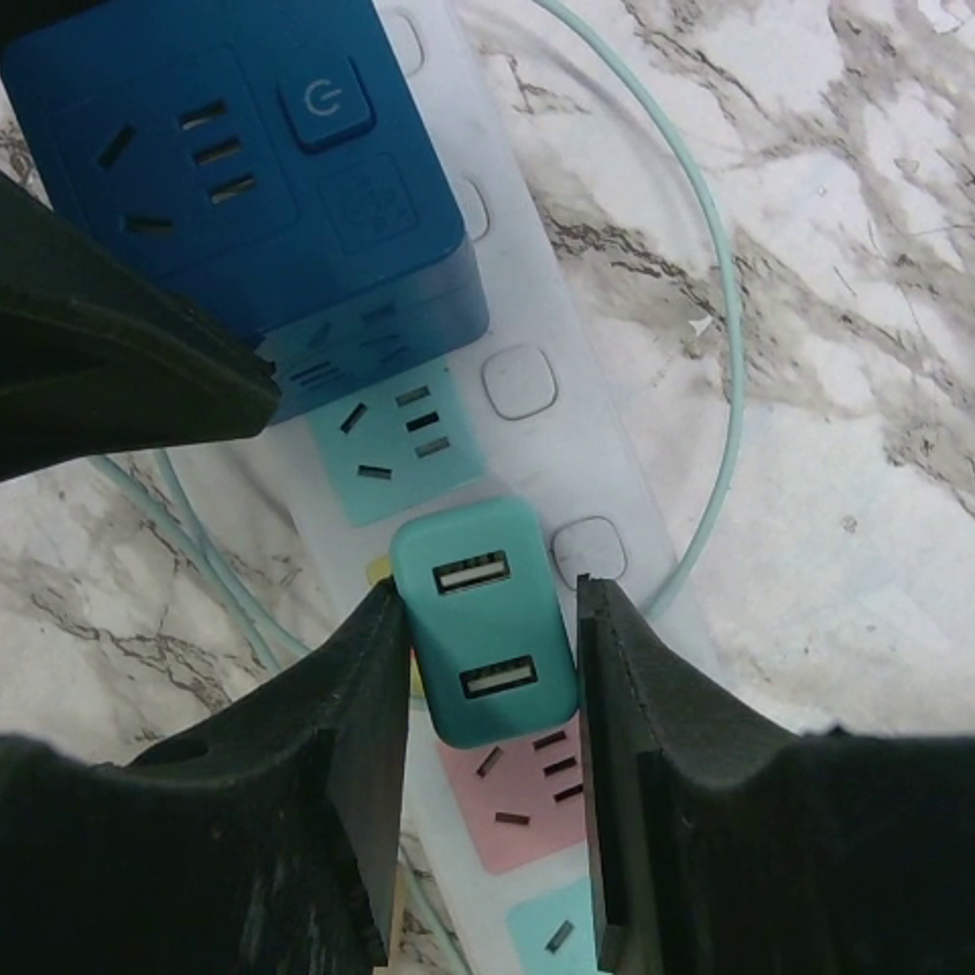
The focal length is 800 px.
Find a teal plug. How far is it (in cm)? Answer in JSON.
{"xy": [476, 610], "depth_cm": 13.2}
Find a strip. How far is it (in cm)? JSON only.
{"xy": [557, 468], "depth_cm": 18.6}
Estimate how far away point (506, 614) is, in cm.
13.2
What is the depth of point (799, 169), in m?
0.21
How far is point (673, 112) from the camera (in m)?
0.21
